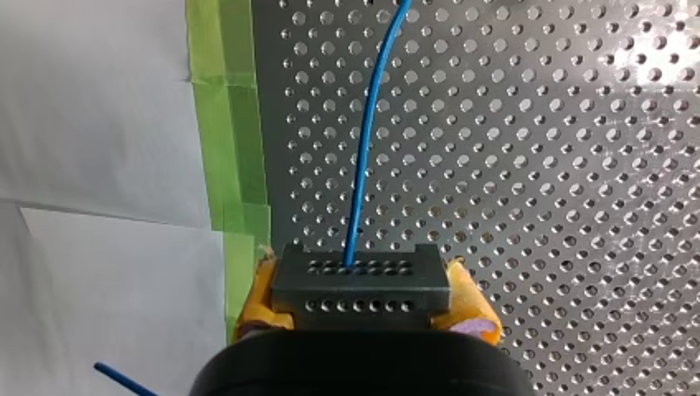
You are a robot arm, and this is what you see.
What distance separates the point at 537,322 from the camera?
About 39.9 centimetres.
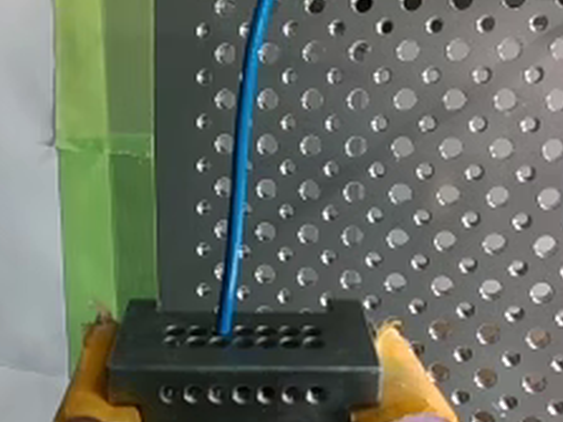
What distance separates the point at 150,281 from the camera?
About 36.8 centimetres.
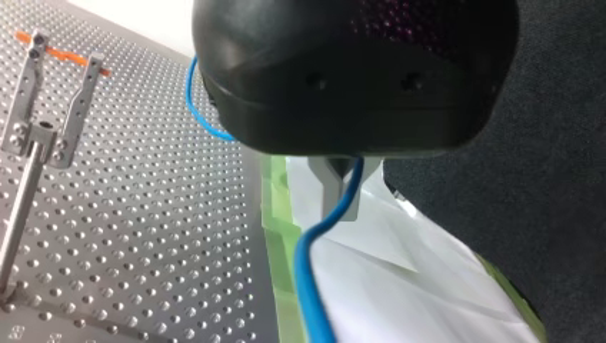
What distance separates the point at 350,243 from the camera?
About 54.8 centimetres.
